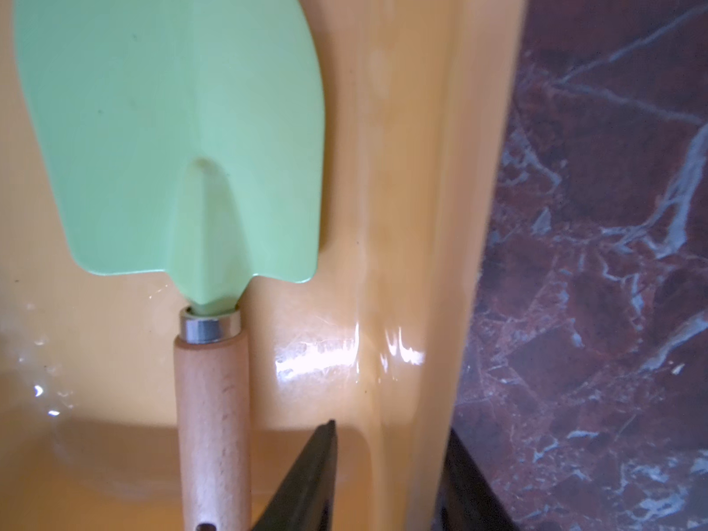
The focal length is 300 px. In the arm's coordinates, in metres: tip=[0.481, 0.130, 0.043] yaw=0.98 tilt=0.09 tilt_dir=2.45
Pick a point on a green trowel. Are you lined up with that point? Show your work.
Green trowel: pixel (175, 100)
Where the gripper would land: (383, 376)
Error right in the image ≈ -0.058 m
Error up in the image ≈ 0.091 m
Image right, in the arm's axes = (cos(yaw), sin(yaw)) = (cos(0.98), sin(0.98)) = (0.557, 0.830)
Image up, in the arm's axes = (-sin(yaw), cos(yaw)) = (-0.830, 0.557)
Move = error right · image right + error up · image up = -0.058 · (0.557, 0.830) + 0.091 · (-0.830, 0.557) = (-0.108, 0.003) m
Goal = tip + move = (0.481, 0.130) + (-0.108, 0.003) = (0.373, 0.133) m
Distance to move = √((-0.108)² + 0.003²) = 0.108 m
Lined up (within 0.02 m)? 0.108 ≥ 0.02, so no
